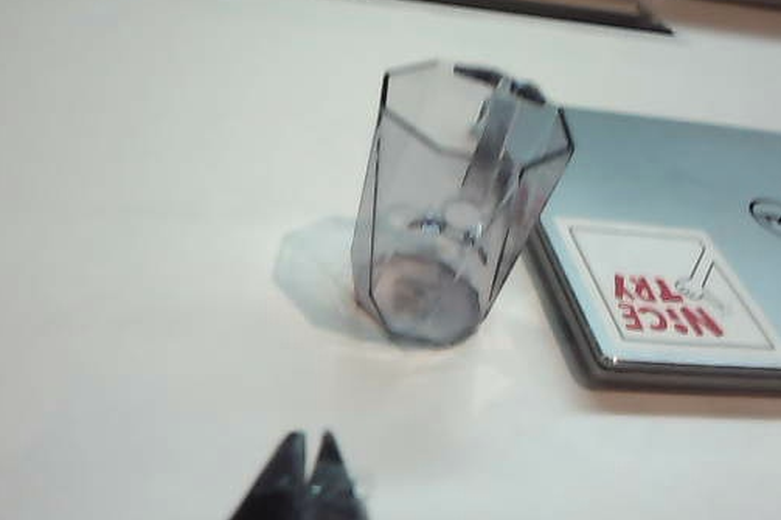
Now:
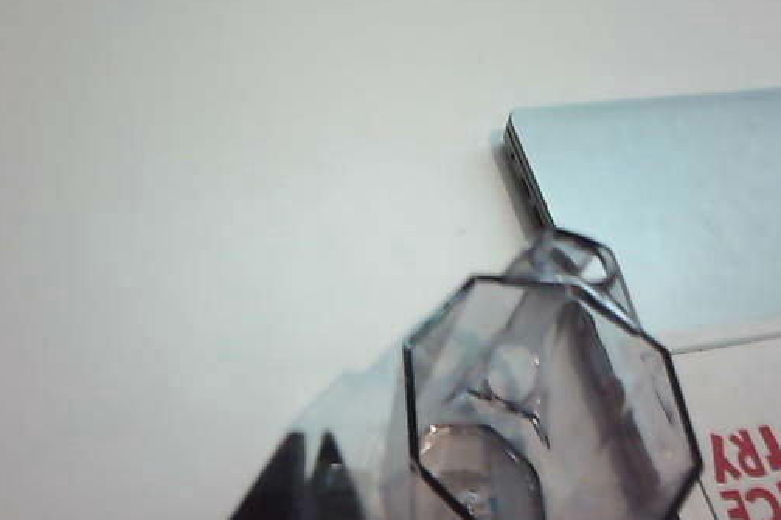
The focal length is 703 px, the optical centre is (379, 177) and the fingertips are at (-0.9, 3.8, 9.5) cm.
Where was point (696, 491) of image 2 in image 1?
[598, 299]
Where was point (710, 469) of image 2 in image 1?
[611, 291]
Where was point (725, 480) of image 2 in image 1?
[623, 298]
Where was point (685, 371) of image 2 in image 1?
[599, 240]
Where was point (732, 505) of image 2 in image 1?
[626, 311]
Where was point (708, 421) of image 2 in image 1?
[613, 267]
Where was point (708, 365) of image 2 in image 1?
[619, 240]
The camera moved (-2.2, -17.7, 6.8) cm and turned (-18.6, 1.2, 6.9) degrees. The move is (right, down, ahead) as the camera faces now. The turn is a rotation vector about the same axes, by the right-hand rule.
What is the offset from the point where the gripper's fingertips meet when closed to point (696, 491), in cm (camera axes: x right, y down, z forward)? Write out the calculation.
Match in image 1: (598, 299)
Lens distortion: small
Without the rotation = (598, 299) rotated by (18.6, -1.2, -6.9) degrees = (582, 43)
Shift in y = 43 - 491 = -448 px
Pixels from centre = 43 - 177 = -134 px
Depth = (focal length * move down - pixels from centre * move ahead) / shift = (703 * (-17.7) - (-134) * 6.8) / (-448) = (-12443.1 - (-911.2)) / (-448) = -11531.9 / (-448) = 25.7 cm
Right of the camera = (x - centre x) * depth / focal length = (696 - 379) * 25.7 / 703 = 11.6 cm
Down from the camera = (y - centre y) * depth / focal length = (491 - 177) * 25.7 / 703 = 11.5 cm
Offset = (right, down, depth) - fingertips = (11.6, 11.5, 25.7) - (-0.9, 3.8, 9.5) = (12.5, 7.7, 16.2) cm
Between the fingers? no
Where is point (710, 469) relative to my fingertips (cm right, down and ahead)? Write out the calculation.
Match in image 1: (611, 291)
Lens distortion: small
Without the rotation = (611, 291) rotated by (18.6, -1.2, -6.9) degrees = (594, 33)
Shift in y = 33 - 469 = -436 px
Pixels from centre = 33 - 177 = -144 px
Depth = (focal length * move down - pixels from centre * move ahead) / shift = (703 * (-17.7) - (-144) * 6.8) / (-436) = (-12443.1 - (-979.2)) / (-436) = -11463.9 / (-436) = 26.3 cm
Right of the camera = (x - centre x) * depth / focal length = (710 - 379) * 26.3 / 703 = 12.4 cm
Down from the camera = (y - centre y) * depth / focal length = (469 - 177) * 26.3 / 703 = 10.9 cm
Offset = (right, down, depth) - fingertips = (12.4, 10.9, 26.3) - (-0.9, 3.8, 9.5) = (13.3, 7.1, 16.8) cm
Between the fingers? no
